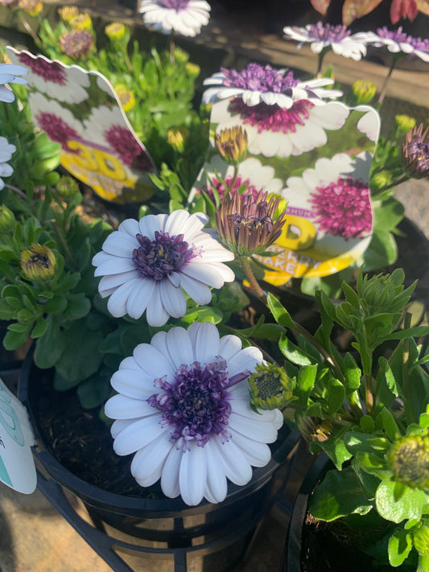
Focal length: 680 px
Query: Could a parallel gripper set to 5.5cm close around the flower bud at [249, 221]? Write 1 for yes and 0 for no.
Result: 1
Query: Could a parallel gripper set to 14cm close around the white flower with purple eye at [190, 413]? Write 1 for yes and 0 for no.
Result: 1
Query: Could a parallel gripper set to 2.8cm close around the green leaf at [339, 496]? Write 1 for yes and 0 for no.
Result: 1
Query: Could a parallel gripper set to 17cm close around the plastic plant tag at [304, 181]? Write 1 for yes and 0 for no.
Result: 1
